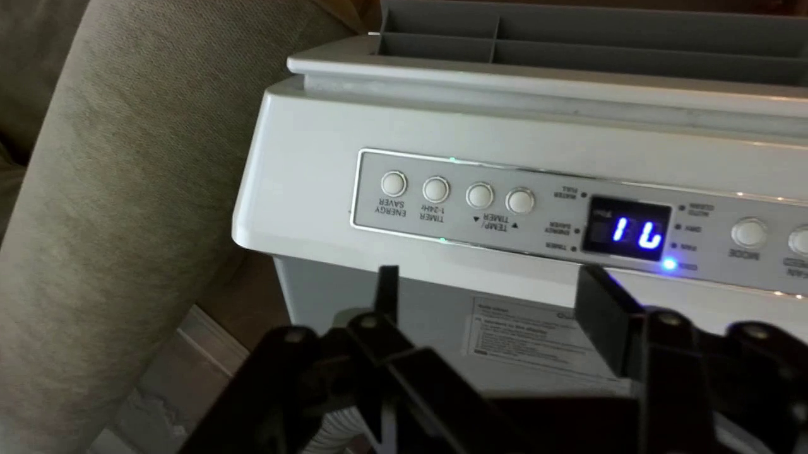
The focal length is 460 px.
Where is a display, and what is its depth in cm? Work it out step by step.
Position in the image: (627, 224)
Endpoints: (622, 256), (630, 200)
Span in pixels = sqrt((630 - 622)**2 + (256 - 200)**2) = 57 px
Physical span ~ 3.0 cm
Distance from the camera = focal length * physical span / span in pixels = 460 * 3.0 / 57 = 24.2 cm
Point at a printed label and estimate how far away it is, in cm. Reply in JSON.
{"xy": [526, 335], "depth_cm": 30.5}
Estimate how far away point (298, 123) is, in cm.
28.9
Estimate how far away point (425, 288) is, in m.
0.305
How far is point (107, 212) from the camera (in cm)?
50.5
